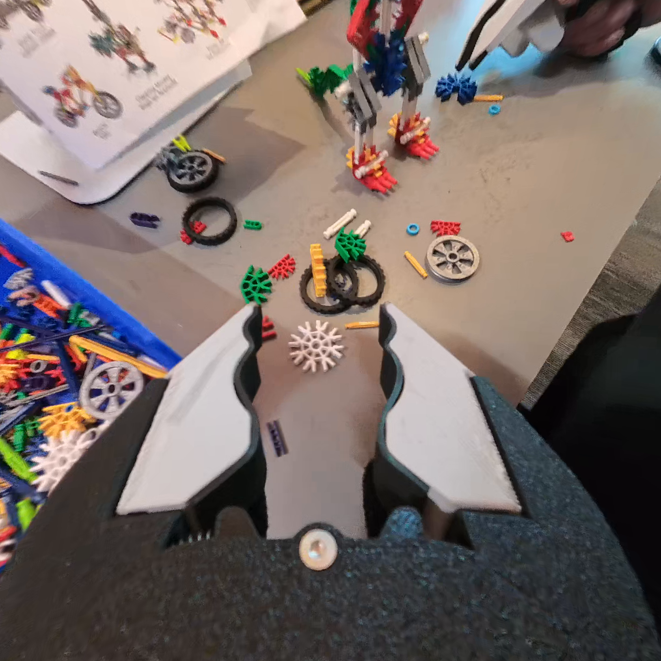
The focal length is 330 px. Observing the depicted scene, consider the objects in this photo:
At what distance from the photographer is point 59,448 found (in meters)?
0.196

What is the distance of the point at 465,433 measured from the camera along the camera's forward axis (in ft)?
0.247

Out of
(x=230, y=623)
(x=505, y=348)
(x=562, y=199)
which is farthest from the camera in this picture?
(x=562, y=199)

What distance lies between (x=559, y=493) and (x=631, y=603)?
0.017 m

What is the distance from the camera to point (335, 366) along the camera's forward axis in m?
0.226

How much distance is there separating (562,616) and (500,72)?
431mm

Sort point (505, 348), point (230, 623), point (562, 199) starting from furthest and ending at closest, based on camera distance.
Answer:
point (562, 199) → point (505, 348) → point (230, 623)

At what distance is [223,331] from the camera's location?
4.38 inches

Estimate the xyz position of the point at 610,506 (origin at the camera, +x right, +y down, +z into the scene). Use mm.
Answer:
(132, 84, 154)

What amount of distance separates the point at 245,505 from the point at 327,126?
33.6 cm

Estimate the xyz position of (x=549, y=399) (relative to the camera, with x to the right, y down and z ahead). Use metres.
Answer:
(0.148, 0.048, 0.224)

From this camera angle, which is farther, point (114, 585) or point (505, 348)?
point (505, 348)

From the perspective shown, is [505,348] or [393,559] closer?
[393,559]

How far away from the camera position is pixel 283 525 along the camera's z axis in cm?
19.0

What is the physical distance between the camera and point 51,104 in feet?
0.626

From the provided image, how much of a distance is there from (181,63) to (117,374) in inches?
7.84

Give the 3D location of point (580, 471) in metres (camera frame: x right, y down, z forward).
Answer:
(0.129, 0.074, 0.169)

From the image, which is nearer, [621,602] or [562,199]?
[621,602]

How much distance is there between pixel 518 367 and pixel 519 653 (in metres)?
0.209

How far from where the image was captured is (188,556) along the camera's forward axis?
49 millimetres

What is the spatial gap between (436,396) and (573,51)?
17.00 inches

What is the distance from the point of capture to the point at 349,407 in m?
0.216

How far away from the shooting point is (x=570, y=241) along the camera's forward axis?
0.256 metres
